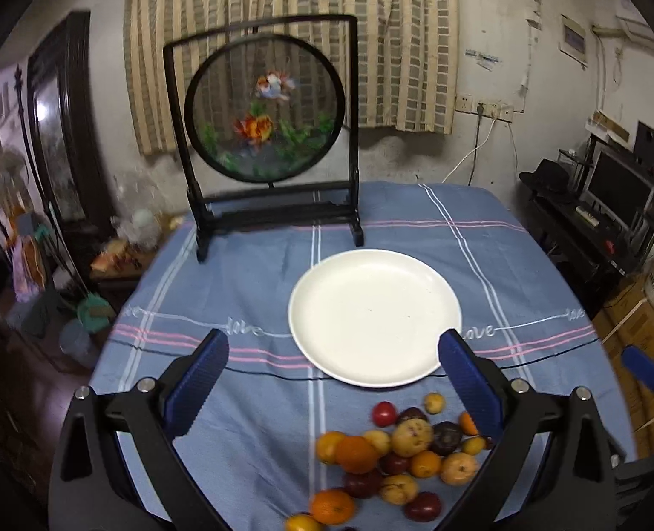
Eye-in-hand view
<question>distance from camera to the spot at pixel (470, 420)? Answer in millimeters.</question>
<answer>239</answer>
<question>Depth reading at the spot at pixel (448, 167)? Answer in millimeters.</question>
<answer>1120</answer>
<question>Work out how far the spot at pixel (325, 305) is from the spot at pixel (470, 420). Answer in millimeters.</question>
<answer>276</answer>
